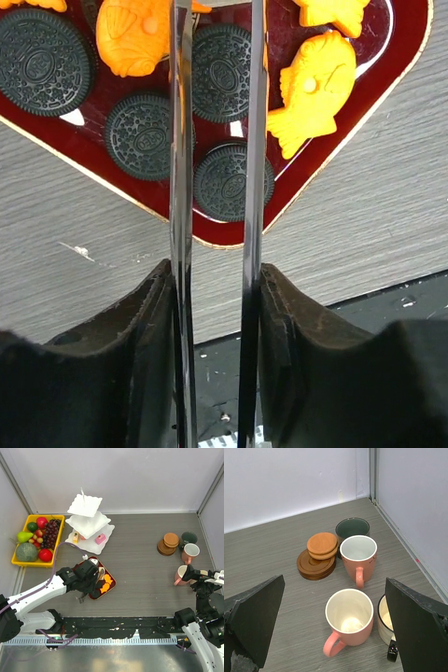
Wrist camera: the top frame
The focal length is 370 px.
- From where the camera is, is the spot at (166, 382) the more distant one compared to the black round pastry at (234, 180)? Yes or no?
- no
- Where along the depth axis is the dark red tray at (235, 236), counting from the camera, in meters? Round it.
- 0.21 meters
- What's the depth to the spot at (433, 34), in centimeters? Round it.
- 19 centimeters
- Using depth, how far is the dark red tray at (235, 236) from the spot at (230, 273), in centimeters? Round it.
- 4 centimeters
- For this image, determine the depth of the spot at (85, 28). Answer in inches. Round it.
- 7 inches
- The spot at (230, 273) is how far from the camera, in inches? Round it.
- 10 inches
